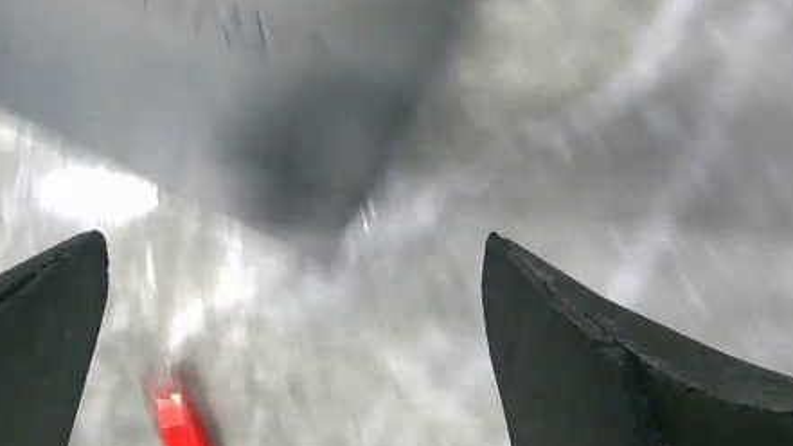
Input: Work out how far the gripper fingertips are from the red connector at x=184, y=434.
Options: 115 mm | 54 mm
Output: 115 mm
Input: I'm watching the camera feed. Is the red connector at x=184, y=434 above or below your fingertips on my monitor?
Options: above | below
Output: below
